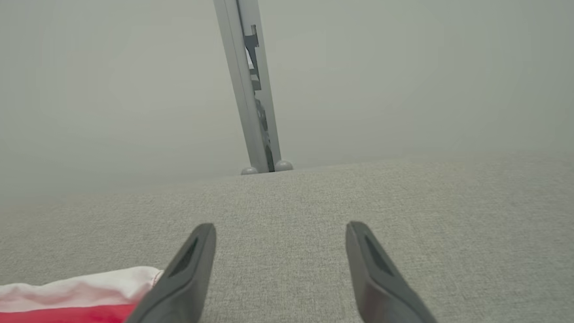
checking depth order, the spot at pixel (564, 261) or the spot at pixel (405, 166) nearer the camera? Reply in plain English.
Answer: The spot at pixel (564, 261) is nearer.
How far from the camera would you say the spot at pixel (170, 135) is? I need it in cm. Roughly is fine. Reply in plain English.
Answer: The depth is 67cm.
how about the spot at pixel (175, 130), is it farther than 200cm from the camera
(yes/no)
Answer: No.
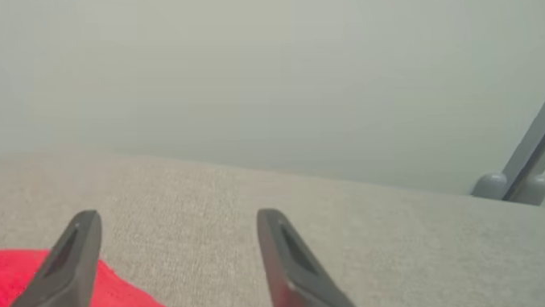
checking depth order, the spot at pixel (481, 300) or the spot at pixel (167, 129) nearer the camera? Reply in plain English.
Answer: The spot at pixel (481, 300) is nearer.
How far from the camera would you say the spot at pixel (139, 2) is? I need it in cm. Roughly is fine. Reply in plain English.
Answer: The depth is 53cm.
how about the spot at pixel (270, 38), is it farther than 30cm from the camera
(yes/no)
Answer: Yes.
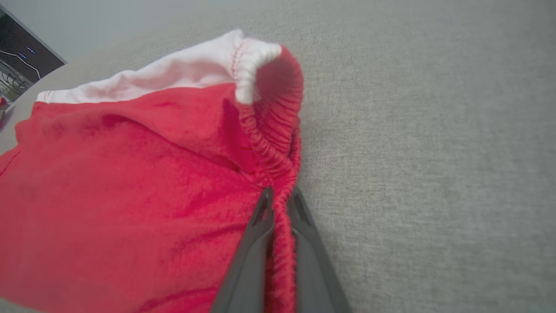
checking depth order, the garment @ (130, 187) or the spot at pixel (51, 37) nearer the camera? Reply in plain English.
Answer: The garment @ (130, 187) is nearer.
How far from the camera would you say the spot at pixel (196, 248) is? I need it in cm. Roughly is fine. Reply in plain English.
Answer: The depth is 9cm.
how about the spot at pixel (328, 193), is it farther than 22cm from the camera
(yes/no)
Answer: No.
